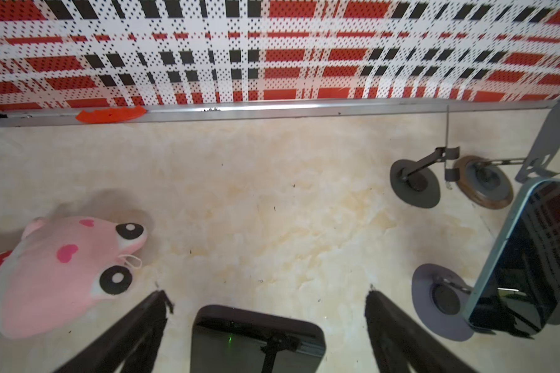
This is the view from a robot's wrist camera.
**Forward distance along the tool axis, fingertips to the pink plush toy near (65, 269)?**
About 7.9 centimetres

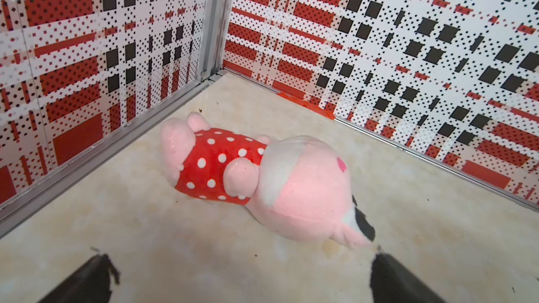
**Forward distance along the tool axis, fingertips to the pink plush toy near (287, 177)?**
About 12.0 centimetres

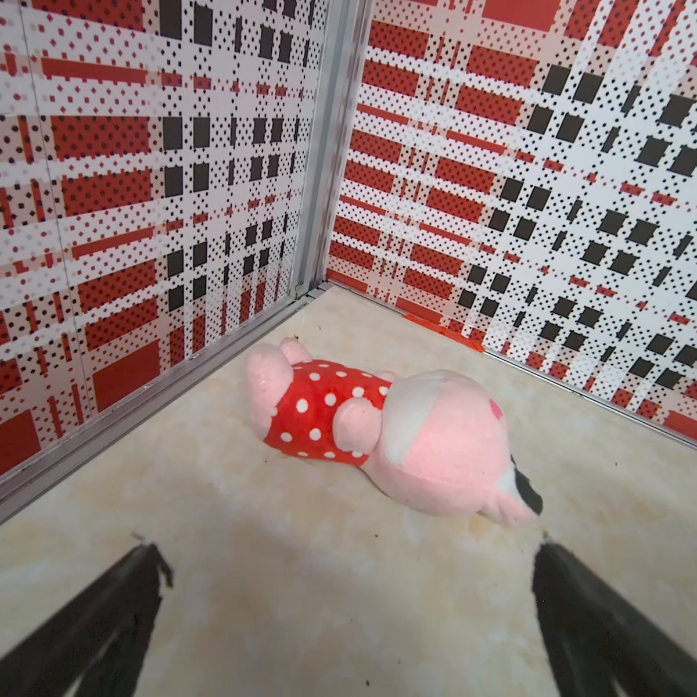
**Forward distance along the tool axis, fingertips to the pink plush toy near (417, 429)?**
About 12.8 centimetres

